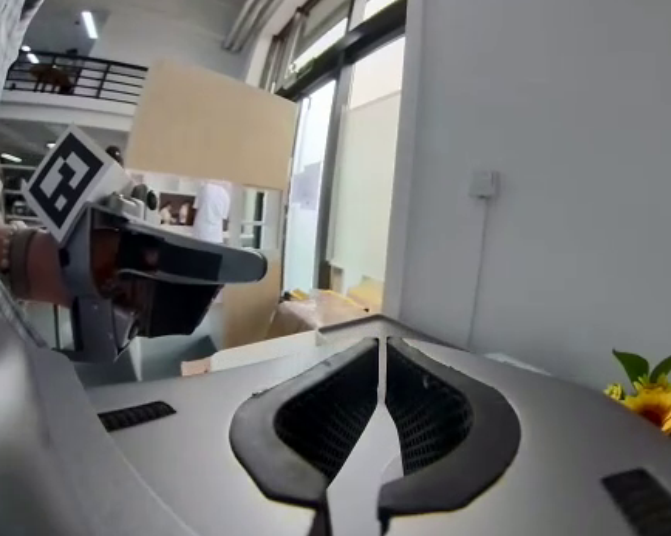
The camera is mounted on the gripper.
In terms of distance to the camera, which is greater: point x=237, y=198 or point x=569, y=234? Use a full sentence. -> Comparing how far point x=237, y=198 and point x=569, y=234 are from the camera, the farther is point x=237, y=198.
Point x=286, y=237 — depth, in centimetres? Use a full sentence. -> Along the camera's viewing axis, point x=286, y=237 is 239 cm out.
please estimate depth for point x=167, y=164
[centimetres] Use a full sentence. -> Along the camera's viewing axis, point x=167, y=164 is 108 cm out.
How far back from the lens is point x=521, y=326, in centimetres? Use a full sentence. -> From the look of it, point x=521, y=326 is 55 cm from the camera.
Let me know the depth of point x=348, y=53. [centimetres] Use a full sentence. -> The camera sees point x=348, y=53 at a depth of 148 cm.
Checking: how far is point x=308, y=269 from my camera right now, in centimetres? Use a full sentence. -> From the viewpoint of this photo, point x=308, y=269 is 205 cm away.
